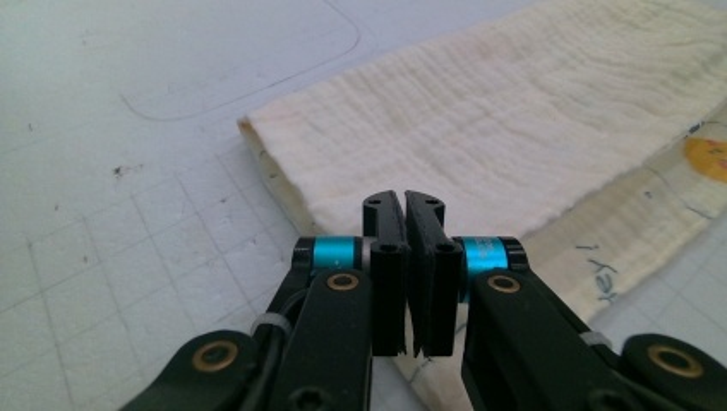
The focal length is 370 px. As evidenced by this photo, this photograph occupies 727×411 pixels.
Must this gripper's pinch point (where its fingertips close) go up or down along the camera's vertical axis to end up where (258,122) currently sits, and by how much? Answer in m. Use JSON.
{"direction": "up", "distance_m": 0.046}

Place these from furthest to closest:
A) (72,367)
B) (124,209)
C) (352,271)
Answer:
(124,209)
(72,367)
(352,271)

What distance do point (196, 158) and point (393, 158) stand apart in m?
0.09

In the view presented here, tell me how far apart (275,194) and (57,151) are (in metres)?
0.11

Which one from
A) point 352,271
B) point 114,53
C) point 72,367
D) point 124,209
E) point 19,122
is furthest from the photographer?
point 114,53

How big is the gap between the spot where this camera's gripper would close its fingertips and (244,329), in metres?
0.07

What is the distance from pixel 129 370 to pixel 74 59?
18.6cm

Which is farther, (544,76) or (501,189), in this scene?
(544,76)

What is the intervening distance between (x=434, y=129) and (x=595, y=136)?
83 millimetres

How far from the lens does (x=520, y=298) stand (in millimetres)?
66

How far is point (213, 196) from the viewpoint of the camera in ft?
0.53

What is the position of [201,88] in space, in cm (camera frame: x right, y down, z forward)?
(-8.8, -6.4, 20.1)

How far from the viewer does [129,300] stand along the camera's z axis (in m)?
0.13

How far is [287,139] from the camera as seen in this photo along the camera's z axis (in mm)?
171

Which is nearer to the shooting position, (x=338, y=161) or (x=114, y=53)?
(x=338, y=161)

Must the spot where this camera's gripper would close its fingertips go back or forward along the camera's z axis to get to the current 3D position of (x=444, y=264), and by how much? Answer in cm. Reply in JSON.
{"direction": "back", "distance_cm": 3.7}

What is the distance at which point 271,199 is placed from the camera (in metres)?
0.16

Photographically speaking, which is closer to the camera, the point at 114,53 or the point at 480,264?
the point at 480,264

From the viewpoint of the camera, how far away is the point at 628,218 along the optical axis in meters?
0.17

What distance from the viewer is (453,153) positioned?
0.18 metres

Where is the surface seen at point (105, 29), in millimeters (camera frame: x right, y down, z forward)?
(-159, -108, 227)

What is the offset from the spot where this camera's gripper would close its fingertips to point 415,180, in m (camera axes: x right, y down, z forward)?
(0.014, -0.018, 0.052)

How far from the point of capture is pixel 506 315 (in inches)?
2.42

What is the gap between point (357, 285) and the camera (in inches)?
2.71

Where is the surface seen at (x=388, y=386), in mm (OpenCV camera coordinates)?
(8, 60, 123)

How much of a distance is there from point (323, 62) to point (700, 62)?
0.744ft

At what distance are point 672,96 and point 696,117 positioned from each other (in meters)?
0.02
